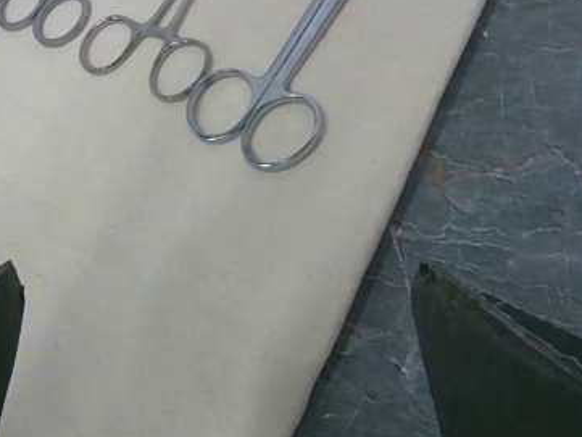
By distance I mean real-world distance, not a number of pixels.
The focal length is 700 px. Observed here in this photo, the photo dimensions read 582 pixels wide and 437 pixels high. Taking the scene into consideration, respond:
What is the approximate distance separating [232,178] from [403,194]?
0.060m

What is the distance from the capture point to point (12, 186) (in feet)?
0.886

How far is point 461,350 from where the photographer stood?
123 mm

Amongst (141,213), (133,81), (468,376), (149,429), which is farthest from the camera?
(133,81)

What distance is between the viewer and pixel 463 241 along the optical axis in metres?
0.225

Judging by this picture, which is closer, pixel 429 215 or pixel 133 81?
pixel 429 215

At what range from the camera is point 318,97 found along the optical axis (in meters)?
0.253

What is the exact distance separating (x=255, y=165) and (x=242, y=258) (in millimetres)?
35

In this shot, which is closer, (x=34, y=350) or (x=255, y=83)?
(x=34, y=350)

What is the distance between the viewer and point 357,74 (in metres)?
0.253

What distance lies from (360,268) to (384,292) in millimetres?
11

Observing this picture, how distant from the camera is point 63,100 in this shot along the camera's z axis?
28.0 centimetres

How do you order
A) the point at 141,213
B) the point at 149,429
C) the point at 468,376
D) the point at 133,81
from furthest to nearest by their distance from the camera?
the point at 133,81, the point at 141,213, the point at 149,429, the point at 468,376

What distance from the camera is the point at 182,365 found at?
0.743 ft

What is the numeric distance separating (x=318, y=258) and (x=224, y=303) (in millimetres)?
34

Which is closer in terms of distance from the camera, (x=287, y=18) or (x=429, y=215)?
(x=429, y=215)

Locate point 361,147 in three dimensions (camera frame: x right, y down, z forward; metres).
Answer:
(0.024, -0.024, 0.242)

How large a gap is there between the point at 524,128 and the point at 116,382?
158 millimetres

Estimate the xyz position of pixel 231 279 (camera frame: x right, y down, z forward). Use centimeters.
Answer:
(-2.1, 2.0, 23.4)

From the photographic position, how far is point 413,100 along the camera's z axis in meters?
0.244

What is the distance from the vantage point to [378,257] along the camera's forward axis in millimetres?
229

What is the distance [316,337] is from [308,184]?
53mm

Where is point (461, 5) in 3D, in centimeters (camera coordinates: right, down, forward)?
(6.0, -7.6, 25.3)
